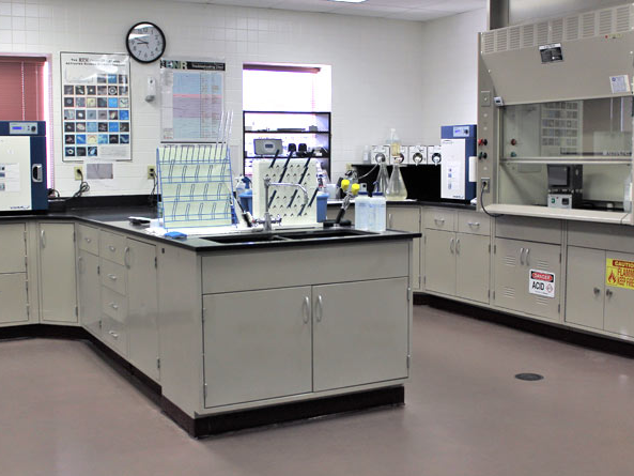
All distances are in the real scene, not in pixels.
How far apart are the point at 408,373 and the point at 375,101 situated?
4.23 metres

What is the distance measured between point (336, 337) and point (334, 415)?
16.1 inches

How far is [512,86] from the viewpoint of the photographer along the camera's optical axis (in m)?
5.55

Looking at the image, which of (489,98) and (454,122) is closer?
(489,98)

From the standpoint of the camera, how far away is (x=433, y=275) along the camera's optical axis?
21.5 feet

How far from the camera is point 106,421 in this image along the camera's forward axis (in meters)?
3.81

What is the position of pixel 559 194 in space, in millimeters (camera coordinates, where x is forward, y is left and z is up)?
(5427, -1706, 309)

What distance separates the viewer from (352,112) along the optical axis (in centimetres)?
757

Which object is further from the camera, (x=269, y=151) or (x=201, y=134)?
(x=201, y=134)

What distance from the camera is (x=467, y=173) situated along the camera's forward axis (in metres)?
6.33

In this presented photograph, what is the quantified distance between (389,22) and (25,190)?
13.2ft

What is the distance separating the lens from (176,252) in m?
3.67

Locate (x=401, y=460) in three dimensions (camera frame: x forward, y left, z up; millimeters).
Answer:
(3311, -362, -955)

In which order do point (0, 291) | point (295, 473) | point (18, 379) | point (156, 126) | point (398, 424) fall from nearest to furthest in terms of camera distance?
point (295, 473) → point (398, 424) → point (18, 379) → point (0, 291) → point (156, 126)

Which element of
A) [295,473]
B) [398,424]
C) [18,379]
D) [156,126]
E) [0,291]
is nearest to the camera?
[295,473]

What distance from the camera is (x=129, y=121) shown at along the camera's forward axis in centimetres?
652

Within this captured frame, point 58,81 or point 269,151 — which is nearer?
point 269,151

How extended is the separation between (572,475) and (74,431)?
2.27m

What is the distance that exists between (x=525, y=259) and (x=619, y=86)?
1.44m

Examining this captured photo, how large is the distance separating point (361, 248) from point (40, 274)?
282cm

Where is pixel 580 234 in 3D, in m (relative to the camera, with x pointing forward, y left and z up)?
(5.24, -1.78, 0.02)

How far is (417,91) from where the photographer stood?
7.91m

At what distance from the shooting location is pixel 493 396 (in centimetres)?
420
